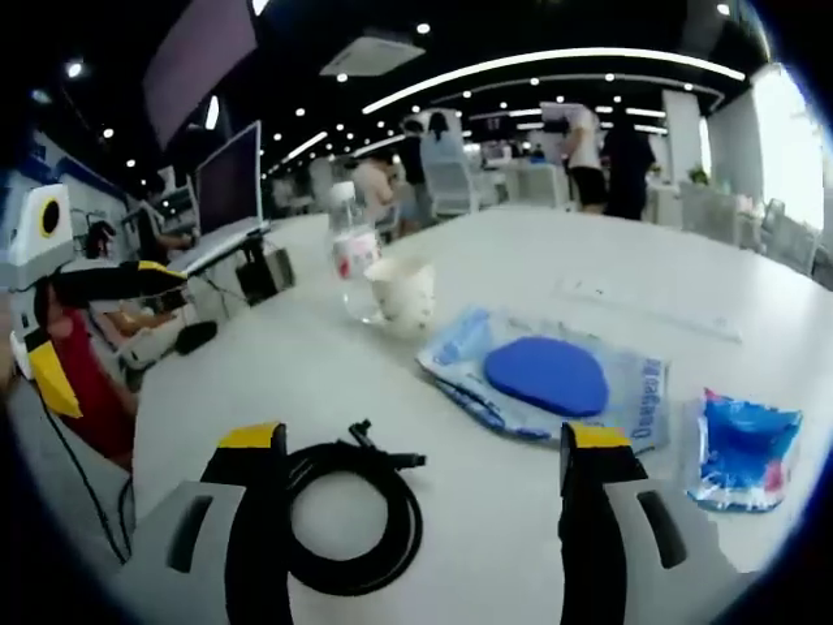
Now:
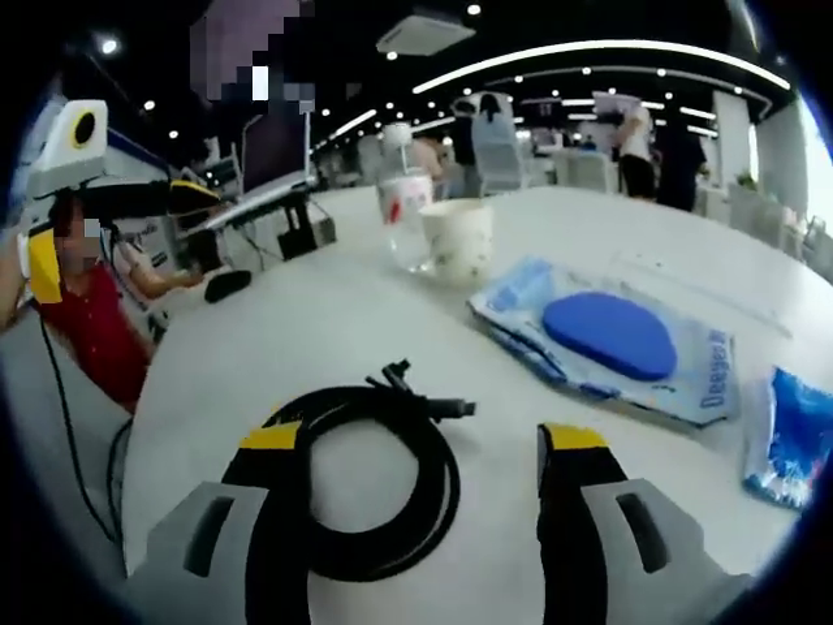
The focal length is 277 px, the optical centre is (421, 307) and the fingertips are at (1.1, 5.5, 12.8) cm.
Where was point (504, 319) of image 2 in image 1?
[448, 373]
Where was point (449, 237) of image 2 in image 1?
[394, 300]
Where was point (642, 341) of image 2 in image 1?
[575, 382]
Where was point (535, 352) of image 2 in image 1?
[477, 402]
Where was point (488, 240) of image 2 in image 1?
[431, 298]
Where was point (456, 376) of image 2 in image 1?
[409, 431]
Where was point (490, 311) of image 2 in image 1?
[435, 366]
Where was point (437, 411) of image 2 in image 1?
[396, 463]
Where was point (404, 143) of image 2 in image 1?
[348, 200]
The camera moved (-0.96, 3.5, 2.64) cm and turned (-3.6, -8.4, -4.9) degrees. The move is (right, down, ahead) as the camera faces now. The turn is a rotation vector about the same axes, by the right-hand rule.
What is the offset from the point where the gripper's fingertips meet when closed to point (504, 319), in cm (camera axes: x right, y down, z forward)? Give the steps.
In image 1: (448, 373)
Lens distortion: small
Corrected for the turn = (448, 373) rotated by (3.6, 8.4, 4.9) degrees = (484, 360)
Shift in y = 360 − 319 = 41 px
Pixels from centre = 360 − 307 = 53 px
Depth = (focal length × move down − pixels from centre × move ahead) ÷ shift = (277 × 3.5 − 53 × 2.64) ÷ 41 = (969.5 − 139.92) ÷ 41 = 829.58 ÷ 41 = 20.2 cm
Right of the camera = (x − centre x) × depth ÷ focal length = (504 − 421) × 20.2 ÷ 277 = 6.1 cm
Down from the camera = (y − centre y) × depth ÷ focal length = (319 − 307) × 20.2 ÷ 277 = 0.9 cm
From the fingertips = (right, down, depth) − fingertips = (6.1, 0.9, 20.2) − (1.1, 5.5, 12.8) = (5.0, -4.6, 7.4) cm
Between the fingers? no
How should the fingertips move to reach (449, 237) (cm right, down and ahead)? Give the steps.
In image 1: (394, 300)
Lens distortion: small
Corrected for the turn = (394, 300) rotated by (3.6, 8.4, 4.9) degrees = (436, 282)
Shift in y = 282 − 237 = 45 px
Pixels from centre = 282 − 307 = -25 px
Depth = (focal length × move down − pixels from centre × move ahead) ÷ shift = (277 × 3.5 − (-25) × 2.64) ÷ 45 = (969.5 − (-66)) ÷ 45 = 1035.5 ÷ 45 = 23.0 cm
Right of the camera ≈ 2.4 cm
Down from the camera ≈ -6.0 cm
From the fingertips = (right, down, depth) − fingertips = (2.4, -6.0, 23.0) − (1.1, 5.5, 12.8) = (1.3, -11.5, 10.2) cm
Between the fingers? no
